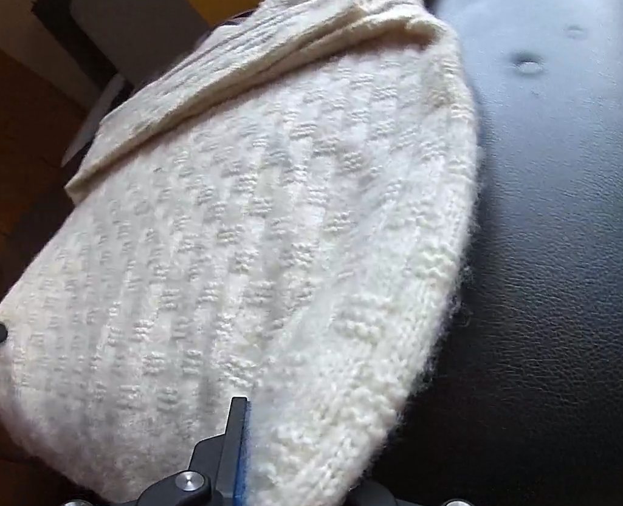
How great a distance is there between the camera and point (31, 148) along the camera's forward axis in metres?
1.229

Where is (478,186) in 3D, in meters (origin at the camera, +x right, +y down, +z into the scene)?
(0.073, -0.031, 0.150)

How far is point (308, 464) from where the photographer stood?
0.078 meters

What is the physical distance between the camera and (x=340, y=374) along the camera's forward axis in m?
0.093

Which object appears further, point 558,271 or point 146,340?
point 146,340

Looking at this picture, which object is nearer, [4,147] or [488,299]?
[488,299]

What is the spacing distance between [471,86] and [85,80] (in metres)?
1.762

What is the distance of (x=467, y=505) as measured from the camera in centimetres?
6.5

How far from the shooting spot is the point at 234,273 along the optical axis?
0.171 meters

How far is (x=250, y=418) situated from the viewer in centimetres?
10.5

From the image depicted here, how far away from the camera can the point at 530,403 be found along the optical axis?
9.9 cm

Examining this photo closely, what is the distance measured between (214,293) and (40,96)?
5.911ft

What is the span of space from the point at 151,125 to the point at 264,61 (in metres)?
0.132

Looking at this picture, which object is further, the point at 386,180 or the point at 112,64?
the point at 112,64

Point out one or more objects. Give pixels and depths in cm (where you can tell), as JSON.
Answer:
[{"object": "black cushion", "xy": [606, 246]}, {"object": "sweater", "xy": [249, 246], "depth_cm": 17.6}]

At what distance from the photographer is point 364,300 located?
0.351 ft

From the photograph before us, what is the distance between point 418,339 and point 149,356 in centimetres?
13.7

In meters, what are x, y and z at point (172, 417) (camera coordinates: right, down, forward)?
(-0.061, 0.072, 0.146)
